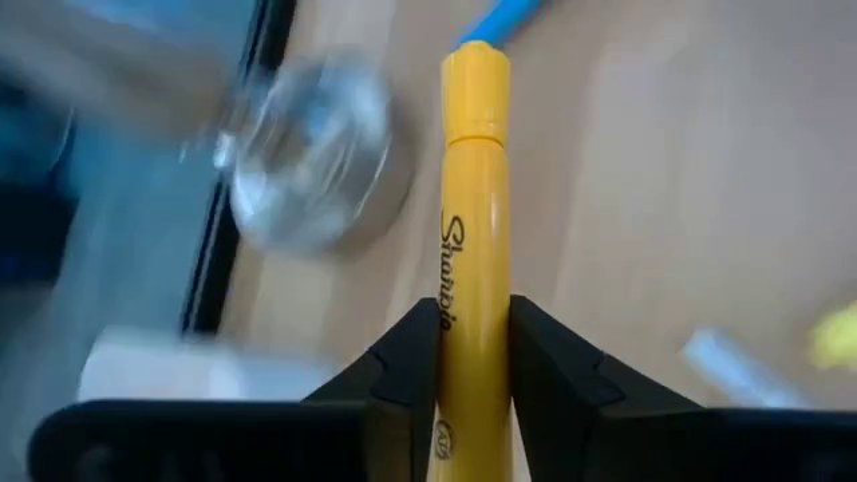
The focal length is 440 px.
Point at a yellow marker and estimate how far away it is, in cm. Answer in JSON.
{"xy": [472, 446], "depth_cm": 8.7}
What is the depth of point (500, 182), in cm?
9.9
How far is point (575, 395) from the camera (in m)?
0.062
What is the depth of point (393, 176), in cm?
25.3
